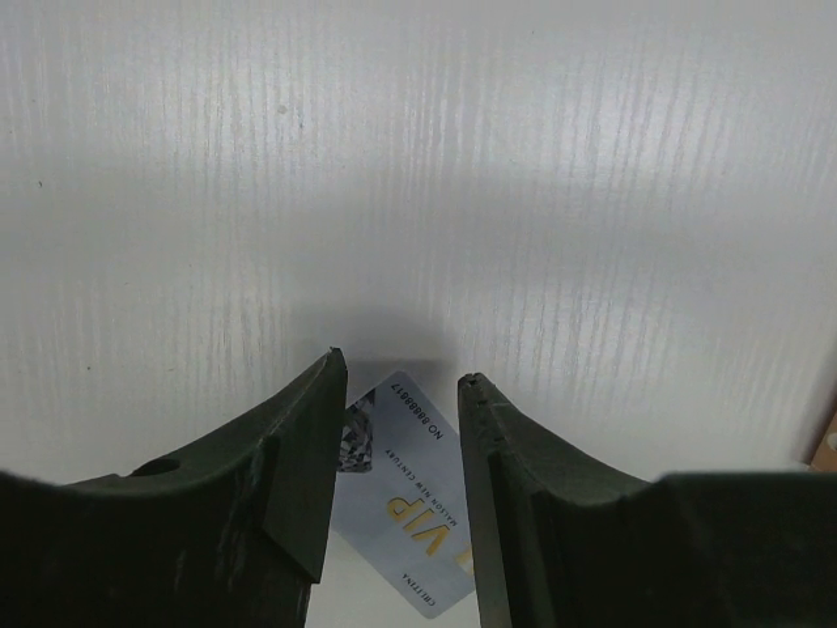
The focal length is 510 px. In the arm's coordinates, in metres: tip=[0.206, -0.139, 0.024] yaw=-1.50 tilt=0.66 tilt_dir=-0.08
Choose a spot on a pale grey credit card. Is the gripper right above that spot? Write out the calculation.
Pale grey credit card: pixel (399, 510)
Where the gripper would land: (397, 370)
Gap right in the picture ≈ -0.001 m
Gap up in the picture ≈ -0.051 m
Picture right, in the arm's axes = (cos(yaw), sin(yaw)) = (cos(-1.50), sin(-1.50)) = (0.071, -0.997)
Picture up, in the arm's axes = (-sin(yaw), cos(yaw)) = (0.997, 0.071)
Move = gap right * picture right + gap up * picture up = -0.001 * (0.071, -0.997) + (-0.051) * (0.997, 0.071) = (-0.051, -0.003) m
New position = tip + move = (0.206, -0.139) + (-0.051, -0.003) = (0.155, -0.142) m
Length of the move = sqrt((-0.051)^2 + (-0.003)^2) = 0.051 m
Lined up (within 0.02 m)? 0.051 >= 0.02, so no
